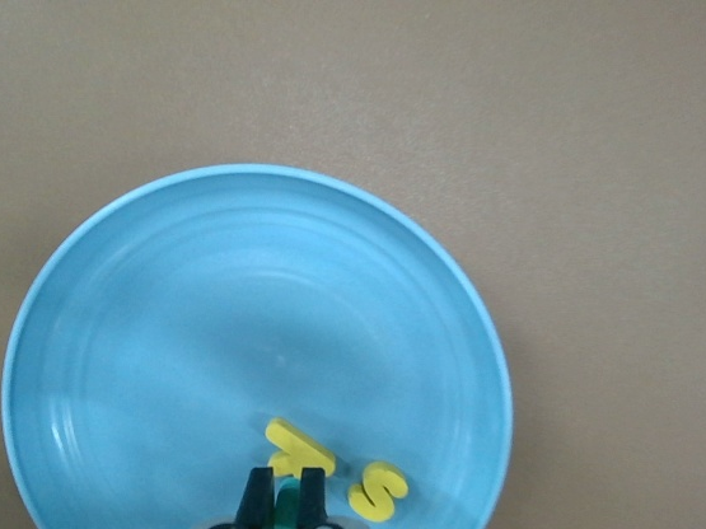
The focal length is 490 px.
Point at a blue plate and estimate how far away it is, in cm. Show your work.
Position in the image: (232, 298)
Opposite edges: (6, 366), (503, 356)
Size in the image = sqrt((503 - 6)**2 + (366 - 356)**2) = 497 px
Physical size ~ 18.9 cm
Distance = focal length * physical size / size in the image = 490 * 18.9 / 497 = 18.6 cm
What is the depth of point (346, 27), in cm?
19.2
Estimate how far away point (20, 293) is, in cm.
21.2
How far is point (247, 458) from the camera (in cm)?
21.3
